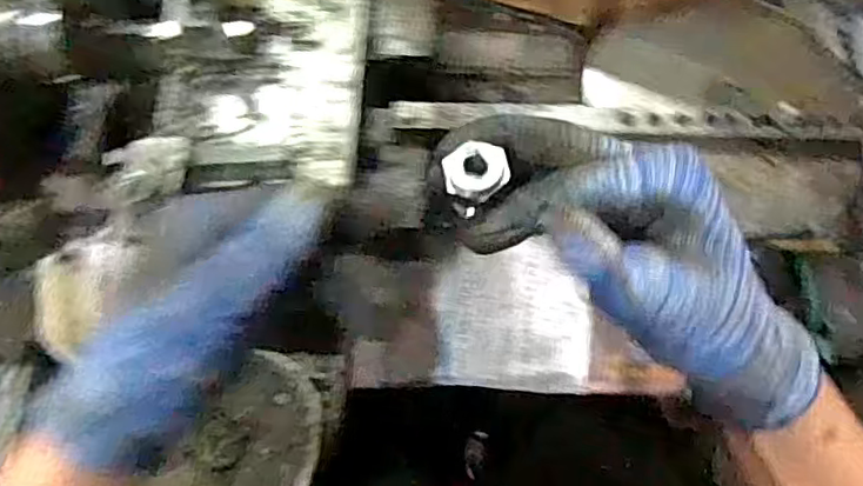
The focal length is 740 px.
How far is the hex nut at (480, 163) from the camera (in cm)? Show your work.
Edge pixels: (442, 172), (511, 172)
Actual size ≈ 2.4 cm
Size in pixels = 511 - 442 = 69 px
Distance = focal length · actual size / size in pixels = 740 · 2.4 / 69 = 25.7 cm
